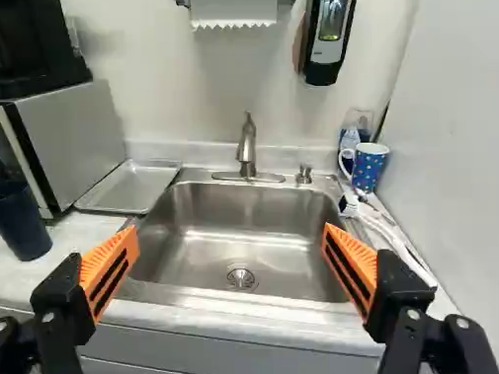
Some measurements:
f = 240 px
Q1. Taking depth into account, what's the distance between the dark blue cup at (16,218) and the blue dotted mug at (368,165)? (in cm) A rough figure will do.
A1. About 86 centimetres

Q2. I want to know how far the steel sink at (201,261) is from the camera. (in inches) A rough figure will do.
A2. About 31 inches

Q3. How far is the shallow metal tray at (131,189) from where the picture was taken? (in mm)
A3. About 767 millimetres

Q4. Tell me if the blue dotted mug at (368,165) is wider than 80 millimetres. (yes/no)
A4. Yes

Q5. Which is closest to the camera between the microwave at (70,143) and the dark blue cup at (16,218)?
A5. The dark blue cup

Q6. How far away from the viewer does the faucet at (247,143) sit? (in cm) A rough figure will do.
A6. About 76 centimetres

